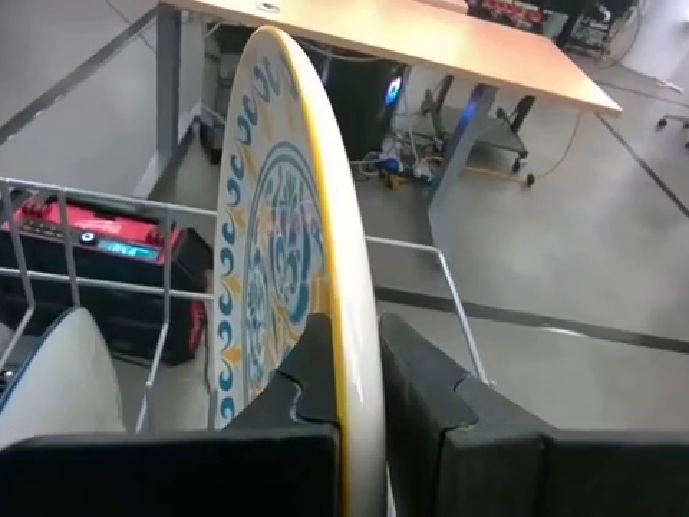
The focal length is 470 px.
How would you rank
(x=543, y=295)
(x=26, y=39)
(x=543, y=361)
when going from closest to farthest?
(x=543, y=361) → (x=543, y=295) → (x=26, y=39)

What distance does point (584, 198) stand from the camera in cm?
274.7

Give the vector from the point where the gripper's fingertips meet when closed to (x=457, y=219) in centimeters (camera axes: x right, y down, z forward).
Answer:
(53.0, -20.8, 214.3)

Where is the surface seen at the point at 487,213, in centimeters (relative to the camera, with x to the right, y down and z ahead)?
(71.5, -22.8, 236.3)

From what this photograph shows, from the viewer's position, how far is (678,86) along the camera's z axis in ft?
15.110

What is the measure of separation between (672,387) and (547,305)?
0.519 metres

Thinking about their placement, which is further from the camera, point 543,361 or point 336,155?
point 543,361

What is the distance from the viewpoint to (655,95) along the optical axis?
462.9cm

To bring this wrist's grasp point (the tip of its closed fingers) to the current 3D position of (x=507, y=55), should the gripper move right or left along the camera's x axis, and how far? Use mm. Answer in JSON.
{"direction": "right", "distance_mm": 578}

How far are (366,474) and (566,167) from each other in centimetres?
331.0

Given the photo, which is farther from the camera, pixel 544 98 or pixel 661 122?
pixel 661 122

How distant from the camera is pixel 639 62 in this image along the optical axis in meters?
4.597

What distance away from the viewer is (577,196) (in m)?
2.738

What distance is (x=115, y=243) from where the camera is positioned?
1068mm

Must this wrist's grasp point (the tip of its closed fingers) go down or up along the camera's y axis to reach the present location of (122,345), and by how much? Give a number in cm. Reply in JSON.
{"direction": "down", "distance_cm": 22.0}

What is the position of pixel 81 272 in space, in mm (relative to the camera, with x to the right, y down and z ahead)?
(-624, 32, 1080)

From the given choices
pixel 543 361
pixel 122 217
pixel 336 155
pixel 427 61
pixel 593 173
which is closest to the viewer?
pixel 336 155

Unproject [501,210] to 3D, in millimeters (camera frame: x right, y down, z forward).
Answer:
(807, -249, 2422)

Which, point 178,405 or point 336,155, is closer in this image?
point 336,155

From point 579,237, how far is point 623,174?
3.583 ft

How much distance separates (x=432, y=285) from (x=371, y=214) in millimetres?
466

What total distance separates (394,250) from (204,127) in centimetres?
104.4

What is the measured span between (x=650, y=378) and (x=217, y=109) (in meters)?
2.055

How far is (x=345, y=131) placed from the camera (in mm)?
2365

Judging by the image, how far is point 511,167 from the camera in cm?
279.2

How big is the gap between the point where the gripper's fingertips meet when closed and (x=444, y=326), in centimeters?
165.6

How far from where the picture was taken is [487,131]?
108.81 inches
